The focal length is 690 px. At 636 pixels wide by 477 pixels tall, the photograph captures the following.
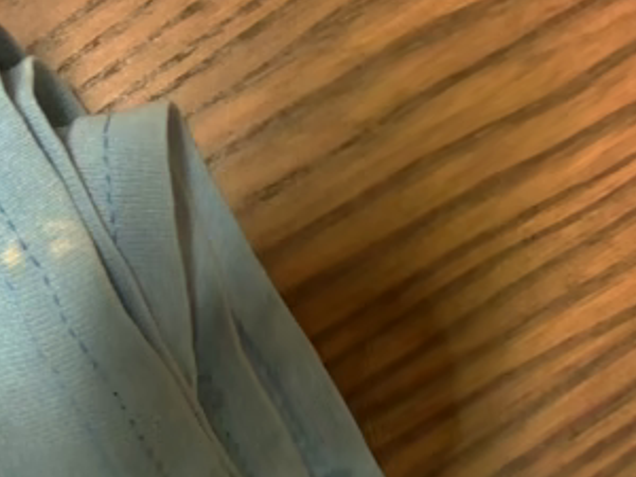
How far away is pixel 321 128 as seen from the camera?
4.70 inches

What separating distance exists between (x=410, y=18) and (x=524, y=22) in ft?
0.065

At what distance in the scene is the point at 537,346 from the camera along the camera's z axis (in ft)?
0.410

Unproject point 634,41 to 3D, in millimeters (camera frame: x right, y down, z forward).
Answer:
(54, -34, 129)

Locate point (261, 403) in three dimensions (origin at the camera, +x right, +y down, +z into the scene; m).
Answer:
(-0.010, 0.028, 0.115)

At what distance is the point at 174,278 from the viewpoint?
11.1 centimetres

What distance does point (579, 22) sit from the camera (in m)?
0.127

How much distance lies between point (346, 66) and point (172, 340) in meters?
0.055

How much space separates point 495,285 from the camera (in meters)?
0.124

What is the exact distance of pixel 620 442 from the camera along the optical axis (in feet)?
0.417

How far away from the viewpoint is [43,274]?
106 mm

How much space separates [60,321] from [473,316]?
70mm

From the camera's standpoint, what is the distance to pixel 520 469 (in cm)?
12.4

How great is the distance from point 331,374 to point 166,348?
29 mm

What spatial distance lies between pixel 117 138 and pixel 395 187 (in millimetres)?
47

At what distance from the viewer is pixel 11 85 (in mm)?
107

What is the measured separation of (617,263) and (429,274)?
0.109 feet

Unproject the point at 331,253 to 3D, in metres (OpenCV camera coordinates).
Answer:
(0.002, 0.003, 0.119)
